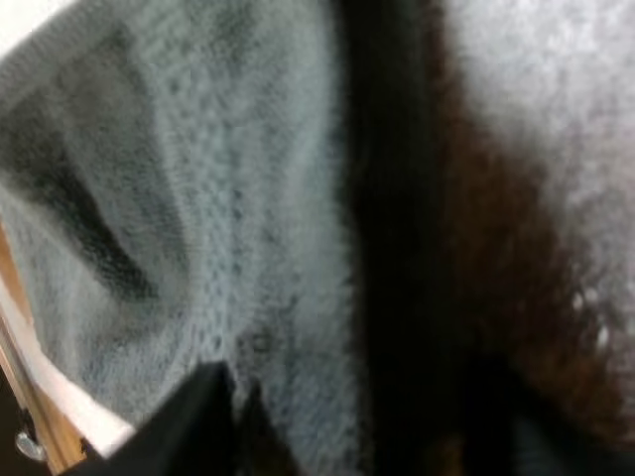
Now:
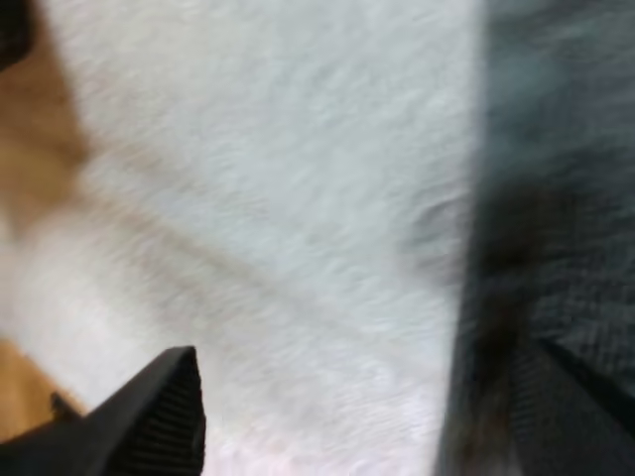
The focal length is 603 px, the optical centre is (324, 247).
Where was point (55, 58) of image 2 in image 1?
out of view
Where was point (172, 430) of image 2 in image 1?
on the gripper
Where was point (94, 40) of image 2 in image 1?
out of view
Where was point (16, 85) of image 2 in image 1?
out of view
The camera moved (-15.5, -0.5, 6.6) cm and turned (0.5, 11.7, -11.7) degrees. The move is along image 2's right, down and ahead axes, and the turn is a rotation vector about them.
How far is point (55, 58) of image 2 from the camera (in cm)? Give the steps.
In image 1: out of view, so can't triangulate
Depth by eye ~ 28.0 cm
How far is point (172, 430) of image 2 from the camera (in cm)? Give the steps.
In image 1: it moves with the camera, so can't triangulate
Depth by eye ~ 9.3 cm
